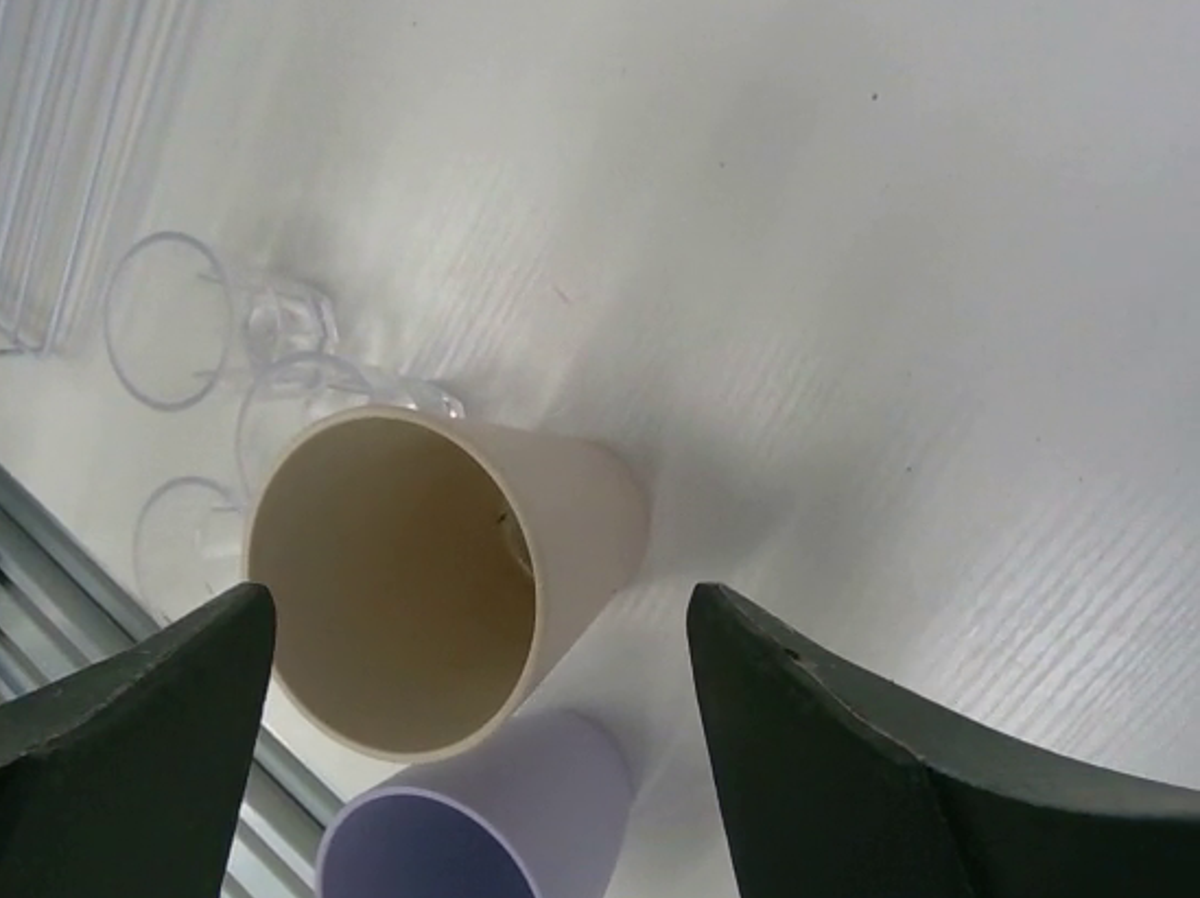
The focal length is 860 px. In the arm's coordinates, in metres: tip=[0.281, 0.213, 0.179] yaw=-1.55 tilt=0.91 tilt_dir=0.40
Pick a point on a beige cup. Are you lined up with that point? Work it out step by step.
Beige cup: pixel (436, 553)
Going straight down, the gripper lands at: (686, 519)
Error right in the picture ≈ -0.076 m
Error up in the picture ≈ -0.011 m
Picture right, in the arm's axes = (cos(yaw), sin(yaw)) = (cos(-1.55), sin(-1.55)) = (0.021, -1.000)
Picture up, in the arm's axes = (-sin(yaw), cos(yaw)) = (1.000, 0.021)
Move = error right · picture right + error up · picture up = -0.076 · (0.021, -1.000) + (-0.011) · (1.000, 0.021) = (-0.013, 0.076) m
Target = tip + move = (0.281, 0.213) + (-0.013, 0.076) = (0.268, 0.289) m
Distance to move = √((-0.013)² + 0.076²) = 0.077 m
Lined up (within 0.02 m)? 0.077 ≥ 0.02, so no
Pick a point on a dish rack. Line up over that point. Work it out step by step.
Dish rack: pixel (27, 71)
Going straight down, the gripper lands at: (686, 519)
Error right in the picture ≈ -0.334 m
Error up in the picture ≈ 0.212 m
Picture right, in the arm's axes = (cos(yaw), sin(yaw)) = (cos(-1.55), sin(-1.55)) = (0.021, -1.000)
Picture up, in the arm's axes = (-sin(yaw), cos(yaw)) = (1.000, 0.021)
Move = error right · picture right + error up · picture up = -0.334 · (0.021, -1.000) + 0.212 · (1.000, 0.021) = (0.205, 0.338) m
Target = tip + move = (0.281, 0.213) + (0.205, 0.338) = (0.486, 0.551) m
Distance to move = √(0.205² + 0.338²) = 0.395 m
Lined up before the move (within 0.02 m)? 0.395 ≥ 0.02, so no
